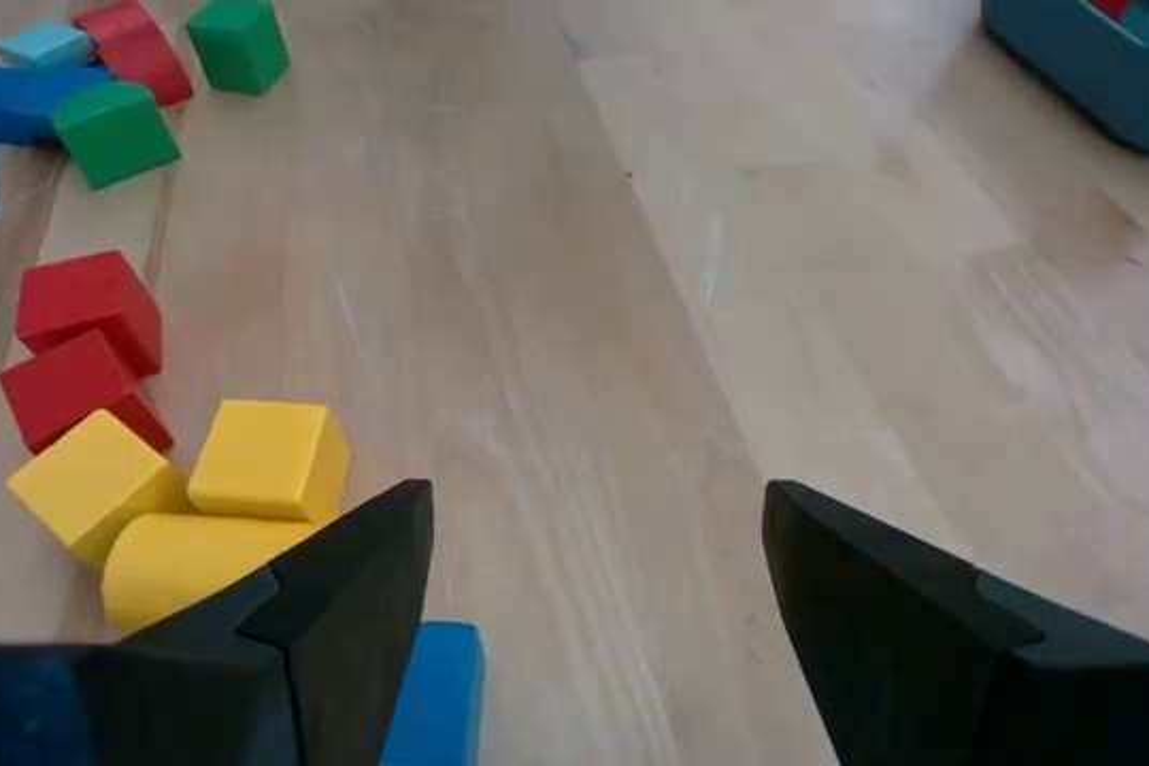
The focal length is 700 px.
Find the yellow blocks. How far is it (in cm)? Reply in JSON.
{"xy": [271, 456], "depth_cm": 17.8}
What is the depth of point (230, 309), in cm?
24.6
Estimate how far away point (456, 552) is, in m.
0.19
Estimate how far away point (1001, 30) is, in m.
0.34
